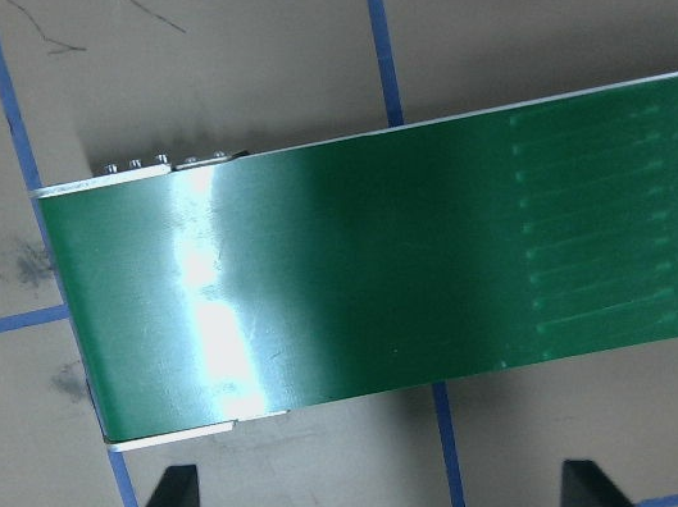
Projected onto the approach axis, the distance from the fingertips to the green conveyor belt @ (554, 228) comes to 18.6 cm.
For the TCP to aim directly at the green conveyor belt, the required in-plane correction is 11.7 cm to the right and 5.8 cm up.
